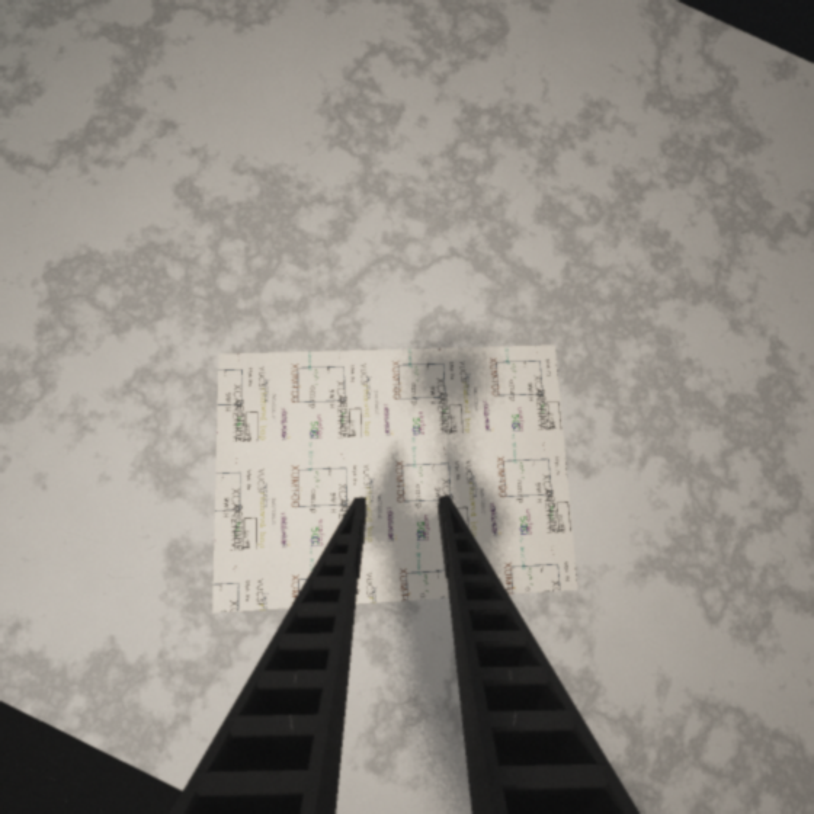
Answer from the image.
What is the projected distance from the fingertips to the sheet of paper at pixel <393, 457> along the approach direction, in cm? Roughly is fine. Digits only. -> 12
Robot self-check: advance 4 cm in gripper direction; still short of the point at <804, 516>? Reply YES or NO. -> YES.
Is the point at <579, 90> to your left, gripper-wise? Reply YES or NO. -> NO.
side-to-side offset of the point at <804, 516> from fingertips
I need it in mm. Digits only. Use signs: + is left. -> -354
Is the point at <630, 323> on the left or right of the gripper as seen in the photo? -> right
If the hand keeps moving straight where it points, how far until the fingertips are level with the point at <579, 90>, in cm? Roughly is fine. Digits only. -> 35
